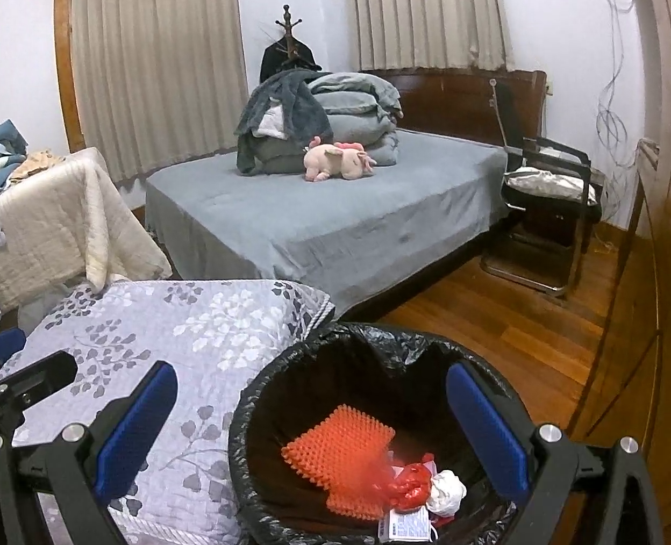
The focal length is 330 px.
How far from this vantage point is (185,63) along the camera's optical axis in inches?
82.38

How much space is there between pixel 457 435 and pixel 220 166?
1911mm

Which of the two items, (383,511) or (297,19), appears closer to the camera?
(383,511)

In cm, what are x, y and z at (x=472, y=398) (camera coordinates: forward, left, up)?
(9.8, -4.6, -4.1)

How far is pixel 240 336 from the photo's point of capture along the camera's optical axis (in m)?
0.48

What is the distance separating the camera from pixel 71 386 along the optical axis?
0.38 m

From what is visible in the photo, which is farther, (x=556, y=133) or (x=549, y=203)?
(x=556, y=133)

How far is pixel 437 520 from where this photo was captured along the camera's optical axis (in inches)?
11.94

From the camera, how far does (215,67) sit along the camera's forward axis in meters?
2.27

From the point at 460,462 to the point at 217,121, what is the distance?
2.90 metres

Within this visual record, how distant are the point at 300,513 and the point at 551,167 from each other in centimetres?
169.8

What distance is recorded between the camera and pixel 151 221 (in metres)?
2.07

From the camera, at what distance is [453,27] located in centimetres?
181.7

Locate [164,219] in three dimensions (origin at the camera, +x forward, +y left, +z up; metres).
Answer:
(1.674, 0.964, 0.303)

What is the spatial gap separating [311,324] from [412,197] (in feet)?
2.49

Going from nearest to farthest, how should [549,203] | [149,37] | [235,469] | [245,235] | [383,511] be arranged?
[235,469], [383,511], [245,235], [549,203], [149,37]

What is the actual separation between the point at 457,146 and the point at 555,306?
1155mm

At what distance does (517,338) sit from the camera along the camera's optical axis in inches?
43.90

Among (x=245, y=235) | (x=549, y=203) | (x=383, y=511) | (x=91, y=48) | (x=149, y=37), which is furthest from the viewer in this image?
(x=149, y=37)

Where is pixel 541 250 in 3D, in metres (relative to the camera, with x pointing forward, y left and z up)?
(1.617, -1.180, 0.124)

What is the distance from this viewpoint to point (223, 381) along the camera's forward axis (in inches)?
15.90

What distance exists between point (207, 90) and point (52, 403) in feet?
8.91
